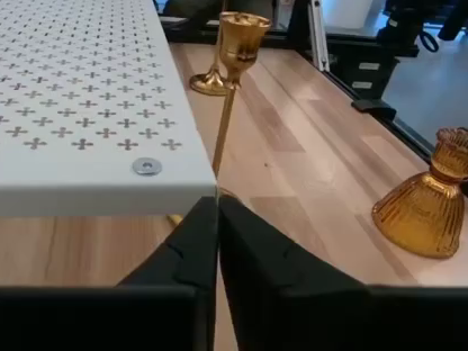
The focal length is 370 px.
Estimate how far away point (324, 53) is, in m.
0.689
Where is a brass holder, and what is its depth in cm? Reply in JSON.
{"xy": [207, 82], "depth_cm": 54.2}
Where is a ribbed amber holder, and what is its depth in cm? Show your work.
Position in the image: (416, 212)
Edge pixels: (407, 249), (454, 128)
Size in the image = √((454 − 407)² + (249 − 128)²) = 130 px
Physical size ≈ 10.8 cm
Distance from the camera = focal length × physical size ÷ size in the image = 370 × 10.8 ÷ 130 = 30.7 cm
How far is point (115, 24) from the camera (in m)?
0.272
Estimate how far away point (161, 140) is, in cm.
14.6
